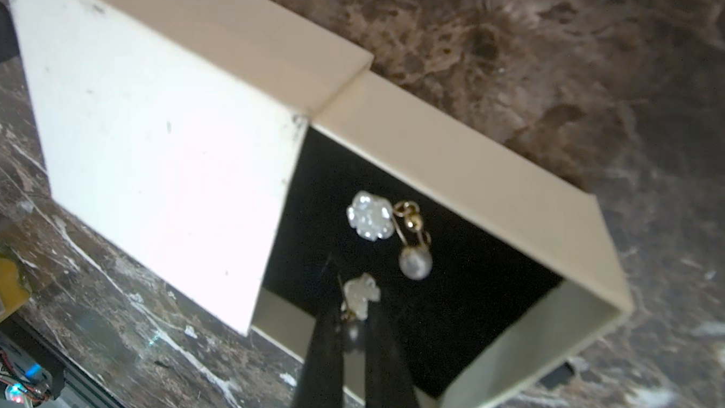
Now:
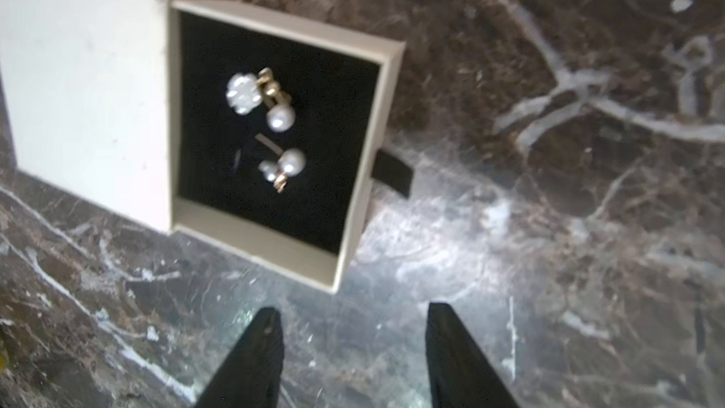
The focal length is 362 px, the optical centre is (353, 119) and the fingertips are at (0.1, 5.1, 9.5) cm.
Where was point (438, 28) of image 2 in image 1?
[679, 207]
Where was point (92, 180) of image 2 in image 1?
[158, 254]
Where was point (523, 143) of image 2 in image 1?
out of view
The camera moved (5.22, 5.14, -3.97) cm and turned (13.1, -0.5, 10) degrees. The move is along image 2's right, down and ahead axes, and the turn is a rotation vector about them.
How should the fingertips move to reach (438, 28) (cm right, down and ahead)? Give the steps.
Same point in image 1: (679, 207)
Lens distortion: small
With the camera's turn undone = (679, 207) rotated by (-13.1, 0.5, -10) degrees = (726, 237)
Disparity in x = 726 - 438 = 288 px
Pixels from centre = 726 - 353 = 373 px
Depth = (focal length * move right - pixels from centre * move ahead) / disparity = (362 * 5.22 - 373 * (-3.97)) / 288 = (1889.64 - (-1480.81)) / 288 = 3370.45 / 288 = 11.7 cm
Right of the camera: about 2.7 cm
Down from the camera: about -2.7 cm
Offset = (right, down, depth) - fingertips = (2.7, -2.7, 11.7) - (0.1, 5.1, 9.5) = (2.6, -7.8, 2.2) cm
Is that point where the fingertips would close? no
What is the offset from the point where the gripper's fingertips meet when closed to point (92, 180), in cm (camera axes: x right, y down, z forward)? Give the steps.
Same point in image 1: (158, 254)
Lens distortion: small
With the camera's turn undone = (158, 254) rotated by (-13.1, 0.5, -10) degrees = (173, 396)
Disparity in y = 396 - 180 = 216 px
Pixels from centre = 396 - 119 = 277 px
Depth = (focal length * move down - pixels from centre * move ahead) / disparity = (362 * 5.14 - 277 * (-3.97)) / 216 = (1860.68 - (-1099.69)) / 216 = 2960.37 / 216 = 13.7 cm
Right of the camera: about -9.9 cm
Down from the camera: about 2.1 cm
Offset = (right, down, depth) - fingertips = (-9.9, 2.1, 13.7) - (0.1, 5.1, 9.5) = (-10.0, -3.0, 4.2) cm
Is that point where the fingertips would close? no
